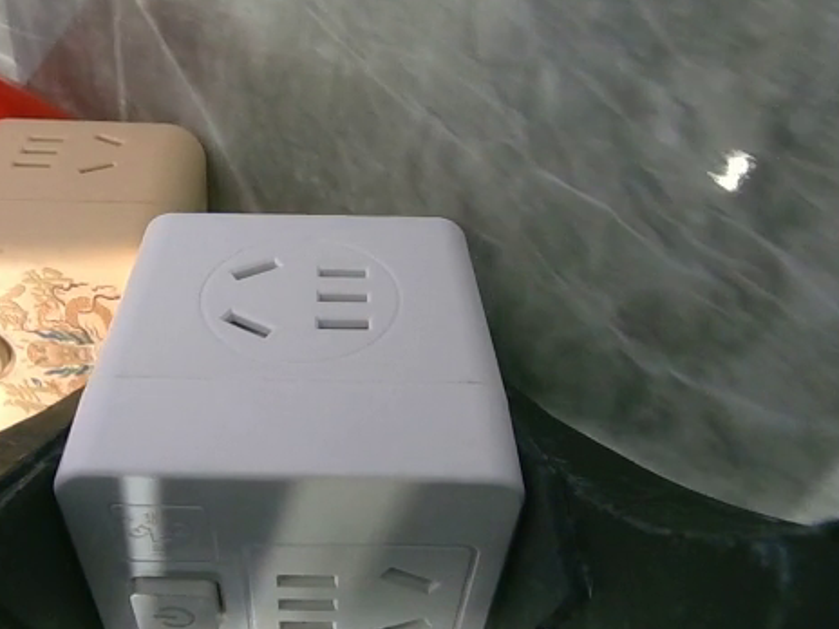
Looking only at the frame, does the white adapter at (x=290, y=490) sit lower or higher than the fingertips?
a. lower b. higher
a.
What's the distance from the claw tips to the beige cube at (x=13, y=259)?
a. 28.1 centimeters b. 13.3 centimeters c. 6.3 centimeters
c.
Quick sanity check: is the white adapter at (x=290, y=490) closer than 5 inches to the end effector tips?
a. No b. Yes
b.
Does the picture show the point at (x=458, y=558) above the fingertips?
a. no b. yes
a.
